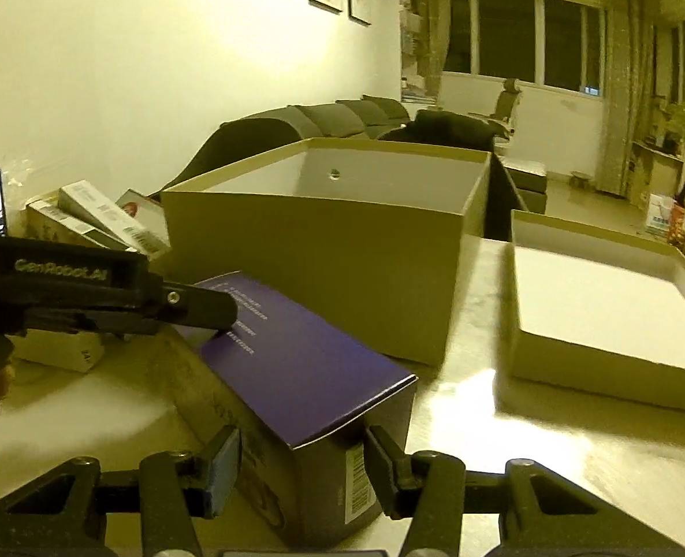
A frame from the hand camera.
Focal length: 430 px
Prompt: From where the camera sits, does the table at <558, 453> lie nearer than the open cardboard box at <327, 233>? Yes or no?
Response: yes

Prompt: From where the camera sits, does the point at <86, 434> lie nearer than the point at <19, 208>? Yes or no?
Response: yes

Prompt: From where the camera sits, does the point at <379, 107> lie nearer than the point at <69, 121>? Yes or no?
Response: no

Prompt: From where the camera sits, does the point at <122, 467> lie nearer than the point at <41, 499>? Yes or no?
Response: no

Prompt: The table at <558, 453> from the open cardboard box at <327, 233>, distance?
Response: 213 mm

